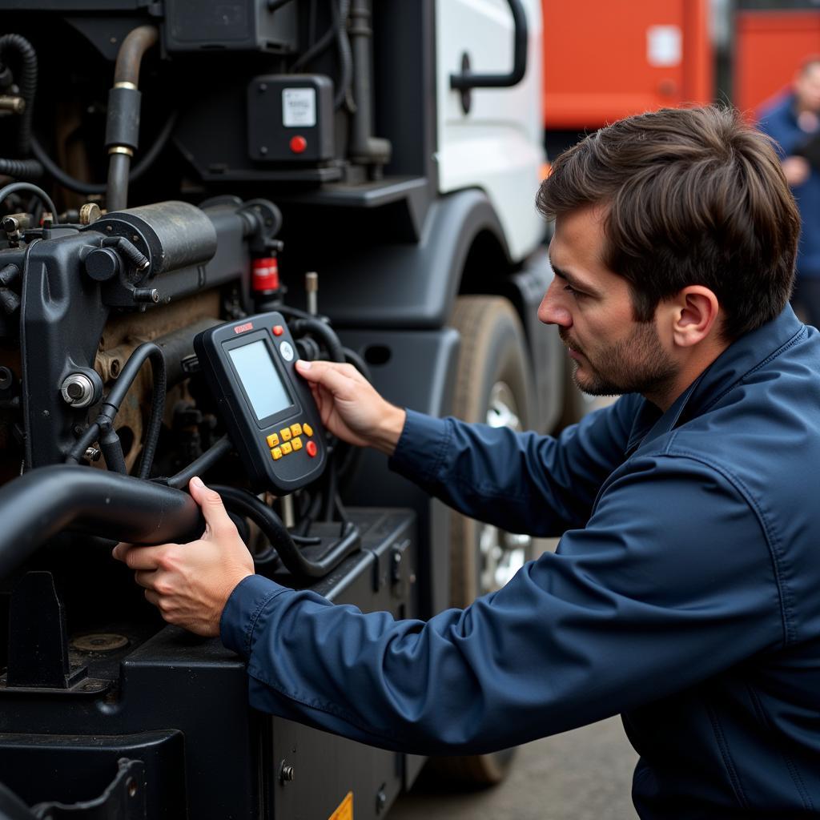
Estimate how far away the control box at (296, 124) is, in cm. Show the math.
Opposite edges: (290, 74), (290, 163)
True size ≈ 15.8 cm
Size in pixels = 163 - 74 = 89 px
Focal length ≈ 1300 px
Distance = focal length * true size / size in pixels = 1300 * 15.8 / 89 = 230.8 cm
